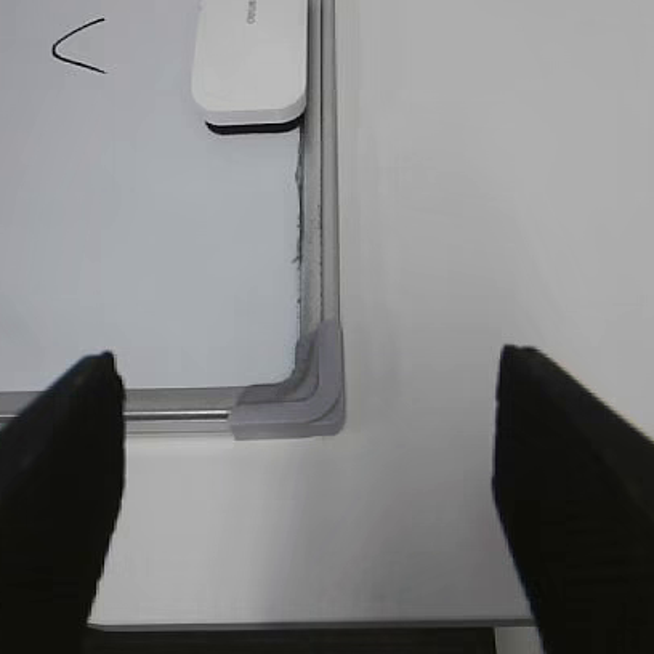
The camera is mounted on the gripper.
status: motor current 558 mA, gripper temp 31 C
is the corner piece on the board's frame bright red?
no, it's grey
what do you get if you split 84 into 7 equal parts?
each part is 12.
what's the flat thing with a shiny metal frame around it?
a whiteboard
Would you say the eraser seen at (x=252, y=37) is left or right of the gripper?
left
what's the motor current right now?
558 mA
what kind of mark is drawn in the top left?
a black curved v-shaped line
